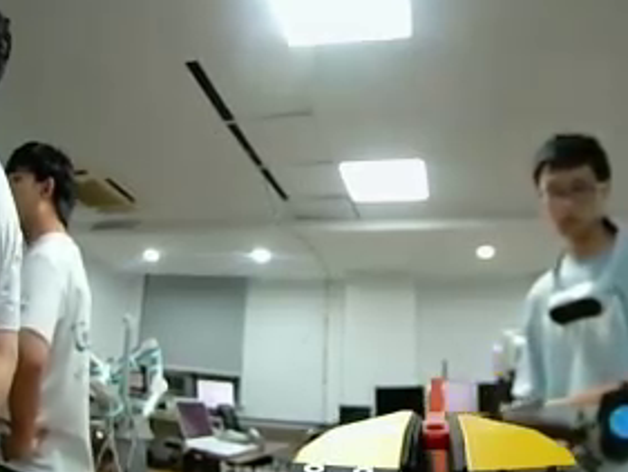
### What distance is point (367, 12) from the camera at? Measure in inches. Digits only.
74.3

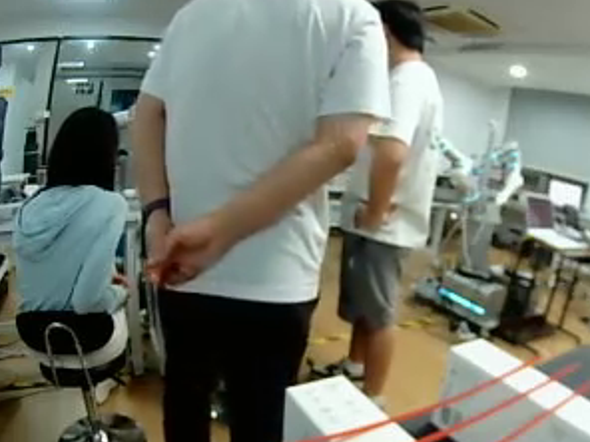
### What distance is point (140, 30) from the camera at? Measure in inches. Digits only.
201.4

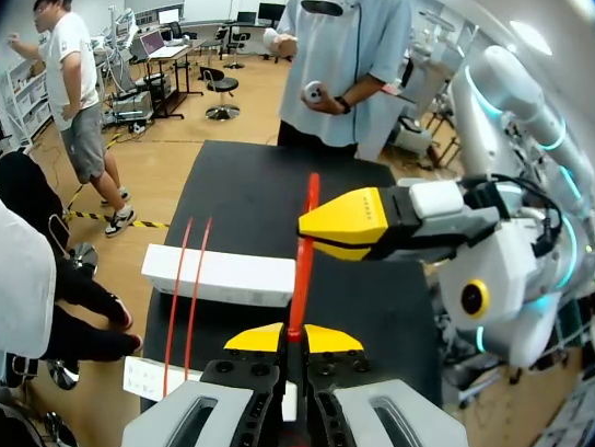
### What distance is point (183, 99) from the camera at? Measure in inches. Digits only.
88.2

